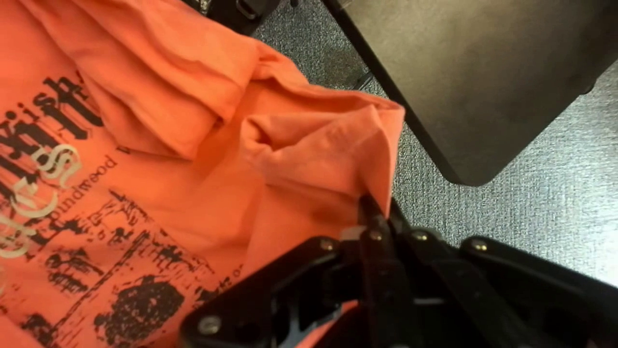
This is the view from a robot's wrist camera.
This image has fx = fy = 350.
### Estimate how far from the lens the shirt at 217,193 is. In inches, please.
Approximately 8.8 inches

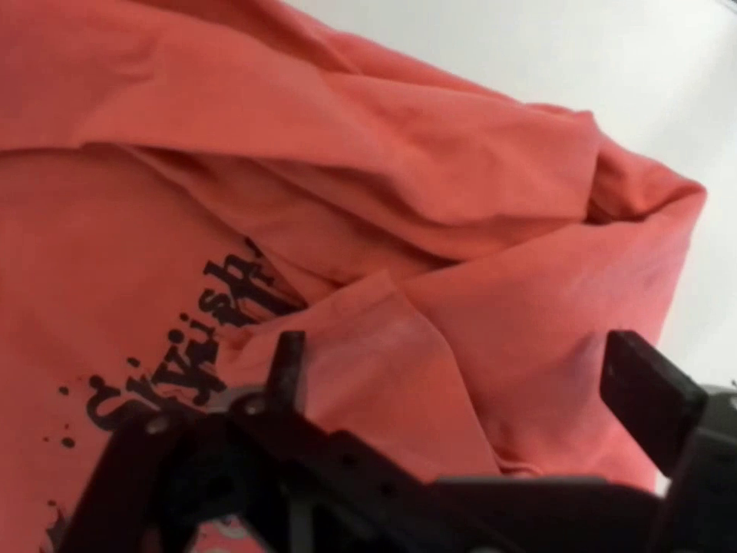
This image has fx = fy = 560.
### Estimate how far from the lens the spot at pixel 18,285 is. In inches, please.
Approximately 7.4 inches

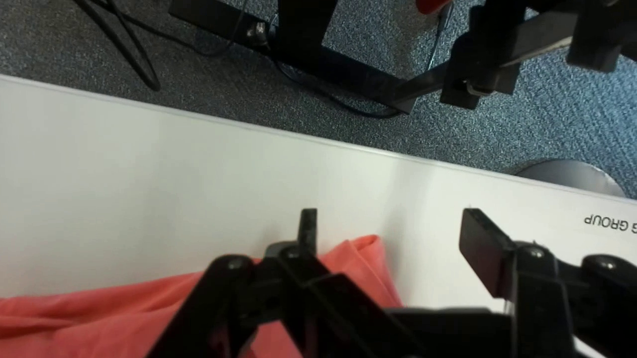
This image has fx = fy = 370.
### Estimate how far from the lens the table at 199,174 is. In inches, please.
Approximately 8.2 inches

